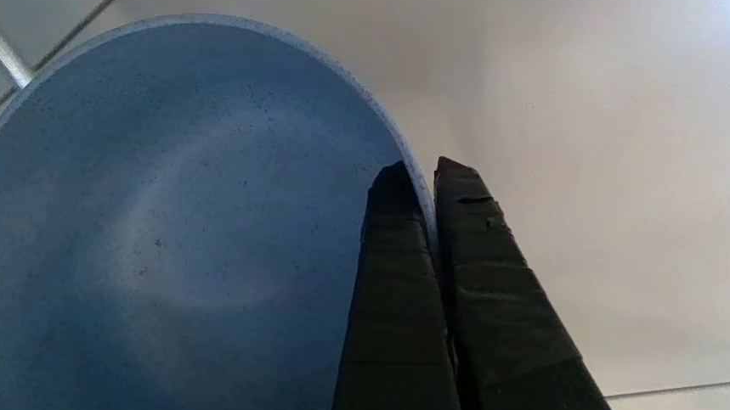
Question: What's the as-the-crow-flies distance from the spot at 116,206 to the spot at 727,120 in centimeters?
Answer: 23.2

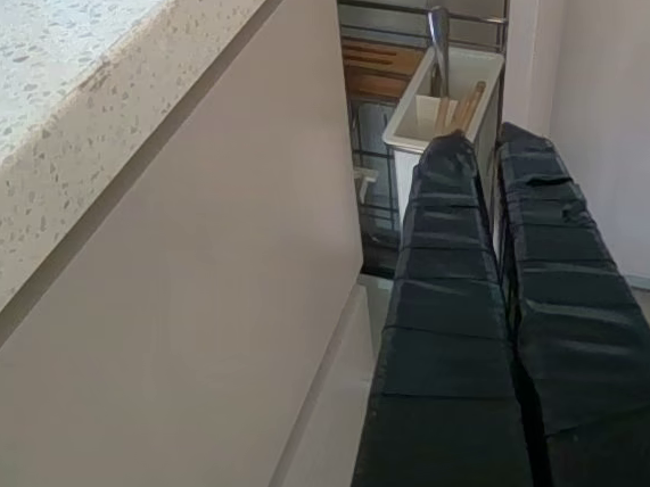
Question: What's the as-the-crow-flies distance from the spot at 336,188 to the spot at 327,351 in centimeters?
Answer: 14.5

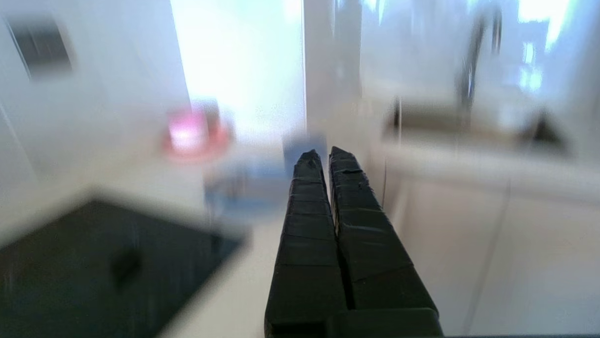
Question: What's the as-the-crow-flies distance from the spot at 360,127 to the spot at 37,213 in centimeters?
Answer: 88.6

